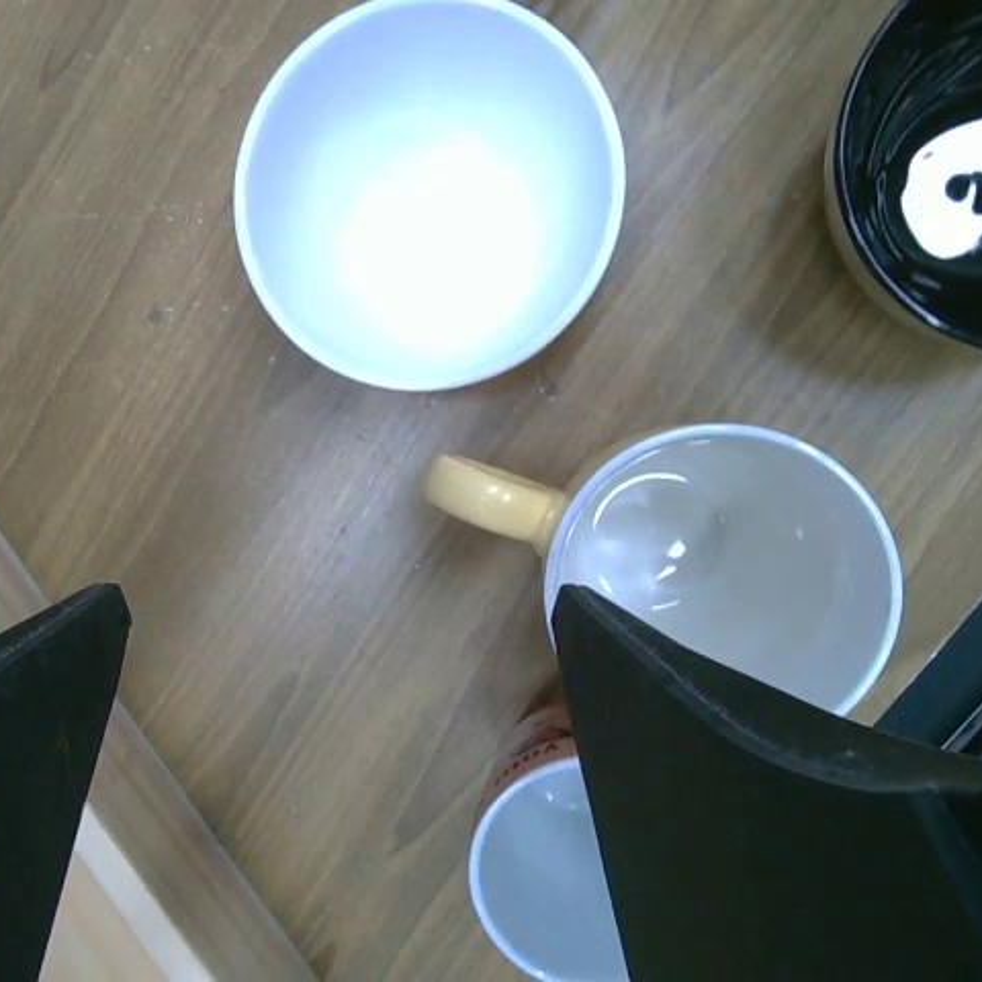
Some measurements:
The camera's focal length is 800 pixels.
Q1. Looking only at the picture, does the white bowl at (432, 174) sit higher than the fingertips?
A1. yes

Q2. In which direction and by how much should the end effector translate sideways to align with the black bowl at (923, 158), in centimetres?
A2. right: 17.9 centimetres

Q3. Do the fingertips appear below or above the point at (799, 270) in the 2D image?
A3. below

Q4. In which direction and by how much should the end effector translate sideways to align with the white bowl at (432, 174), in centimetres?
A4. right: 2.8 centimetres

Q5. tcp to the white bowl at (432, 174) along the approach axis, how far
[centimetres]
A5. 18.4 centimetres

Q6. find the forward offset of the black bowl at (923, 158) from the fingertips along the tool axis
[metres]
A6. 0.160 metres

